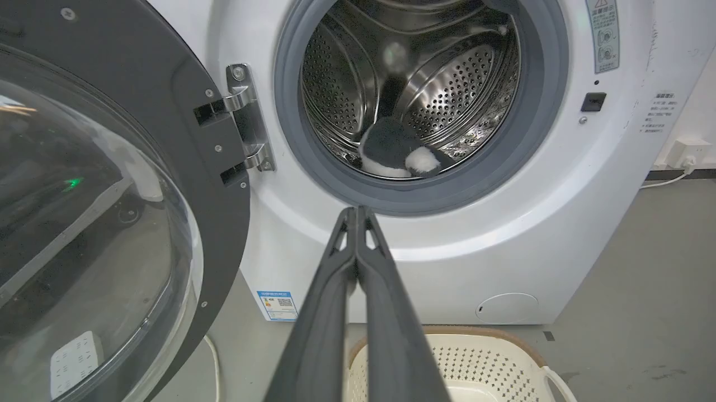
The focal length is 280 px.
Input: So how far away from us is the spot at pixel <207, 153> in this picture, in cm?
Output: About 29.0 centimeters
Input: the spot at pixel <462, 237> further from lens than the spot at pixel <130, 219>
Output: Yes
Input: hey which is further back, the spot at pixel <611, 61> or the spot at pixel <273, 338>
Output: The spot at pixel <273, 338>
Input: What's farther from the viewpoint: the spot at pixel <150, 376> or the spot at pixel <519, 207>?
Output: The spot at pixel <519, 207>
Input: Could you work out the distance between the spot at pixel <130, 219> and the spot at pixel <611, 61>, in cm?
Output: About 52.3 centimeters
